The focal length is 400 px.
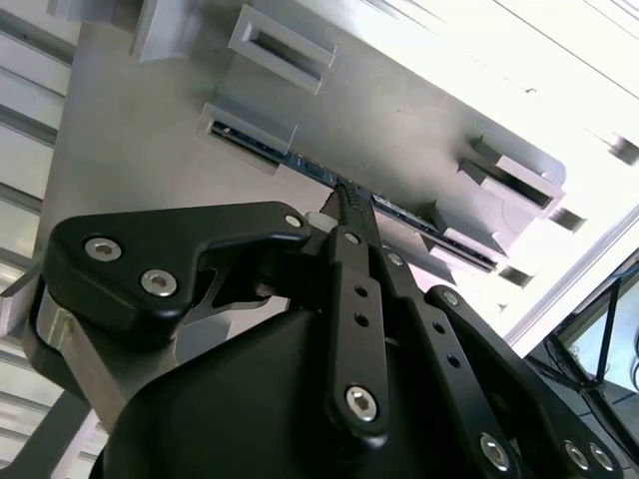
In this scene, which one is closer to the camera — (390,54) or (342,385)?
(342,385)

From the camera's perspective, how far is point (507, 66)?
166 millimetres

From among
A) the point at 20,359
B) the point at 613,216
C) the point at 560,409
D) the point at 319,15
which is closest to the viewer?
the point at 560,409

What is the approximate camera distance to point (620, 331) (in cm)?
113.8

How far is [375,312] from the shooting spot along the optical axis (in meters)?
0.090

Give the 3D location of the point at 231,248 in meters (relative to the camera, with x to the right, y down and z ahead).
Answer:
(-0.022, 0.003, 0.098)

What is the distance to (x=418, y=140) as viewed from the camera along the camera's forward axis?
0.175m

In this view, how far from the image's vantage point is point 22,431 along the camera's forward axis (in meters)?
0.284

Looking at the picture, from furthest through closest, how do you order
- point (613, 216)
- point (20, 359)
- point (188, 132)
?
point (20, 359) → point (613, 216) → point (188, 132)

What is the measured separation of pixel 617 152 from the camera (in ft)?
0.605

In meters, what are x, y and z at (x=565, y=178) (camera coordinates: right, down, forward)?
(0.117, -0.027, 0.185)

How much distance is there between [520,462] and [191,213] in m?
0.088

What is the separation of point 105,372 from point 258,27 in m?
0.116

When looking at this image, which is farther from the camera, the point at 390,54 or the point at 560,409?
the point at 390,54

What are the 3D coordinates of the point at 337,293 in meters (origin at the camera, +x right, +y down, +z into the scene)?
(0.004, 0.013, 0.090)

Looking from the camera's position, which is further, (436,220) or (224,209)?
(436,220)

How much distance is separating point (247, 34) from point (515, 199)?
0.401 feet

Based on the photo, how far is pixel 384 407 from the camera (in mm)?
67

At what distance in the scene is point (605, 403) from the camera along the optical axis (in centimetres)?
93.5

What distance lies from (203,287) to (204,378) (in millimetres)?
37

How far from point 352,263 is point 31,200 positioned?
182 millimetres

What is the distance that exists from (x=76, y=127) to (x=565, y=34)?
213mm

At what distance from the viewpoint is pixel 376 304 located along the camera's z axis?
0.094 metres
